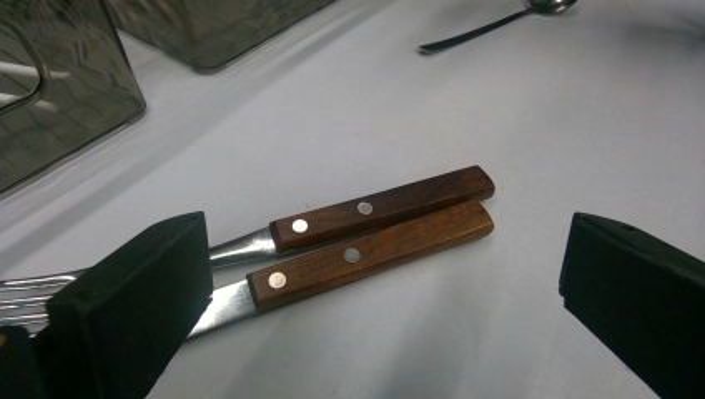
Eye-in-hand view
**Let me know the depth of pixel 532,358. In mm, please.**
Its depth is about 127 millimeters.

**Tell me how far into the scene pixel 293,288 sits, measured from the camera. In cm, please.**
Approximately 12.4 centimeters.

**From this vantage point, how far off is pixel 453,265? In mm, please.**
That's 147 millimeters.

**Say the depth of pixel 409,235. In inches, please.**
Around 5.5 inches.

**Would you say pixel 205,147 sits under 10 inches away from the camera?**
yes

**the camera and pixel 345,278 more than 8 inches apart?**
no

